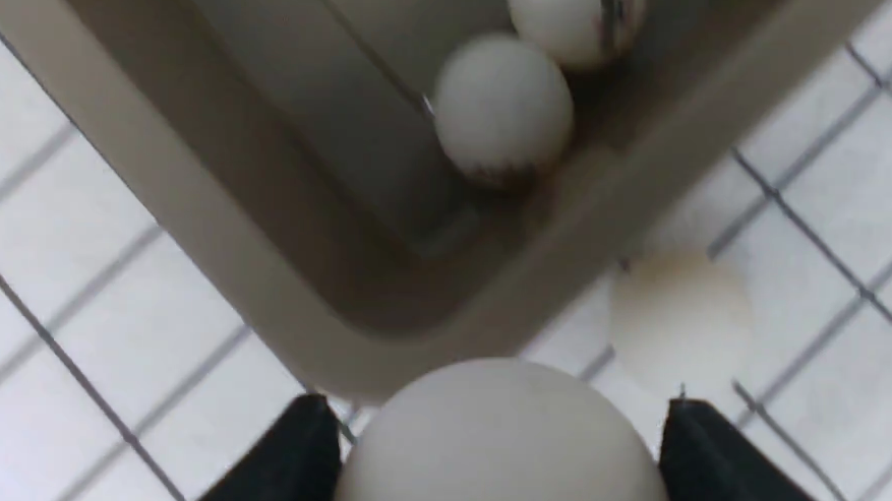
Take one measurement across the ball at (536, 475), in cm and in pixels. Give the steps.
Physical span: about 3.6 cm
Endpoints: (341, 475), (660, 475)
Span in pixels = 660 - 341 = 319 px
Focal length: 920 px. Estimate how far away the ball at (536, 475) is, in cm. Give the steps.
Depth = focal length * physical span / span in pixels = 920 * 3.6 / 319 = 10.4 cm
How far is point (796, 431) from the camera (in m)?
0.270
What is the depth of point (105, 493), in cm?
26.5
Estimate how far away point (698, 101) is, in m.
0.185
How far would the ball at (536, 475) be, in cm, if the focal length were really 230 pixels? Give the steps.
Depth = focal length * physical span / span in pixels = 230 * 3.6 / 319 = 2.6 cm
